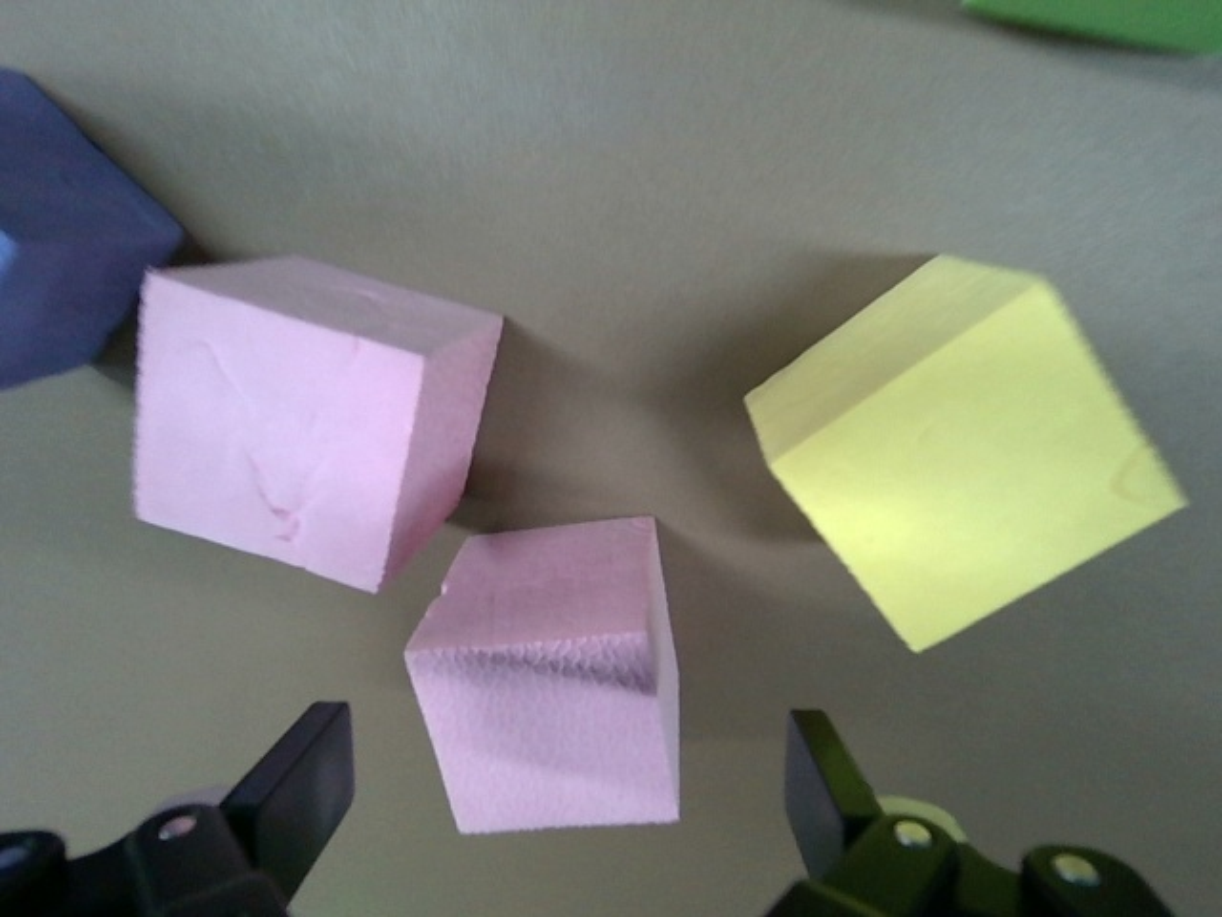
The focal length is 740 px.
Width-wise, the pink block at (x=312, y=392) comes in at 3.3 inches.
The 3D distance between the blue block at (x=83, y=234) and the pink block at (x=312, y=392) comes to 2.9 inches.
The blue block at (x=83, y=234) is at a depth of 6.8 inches.
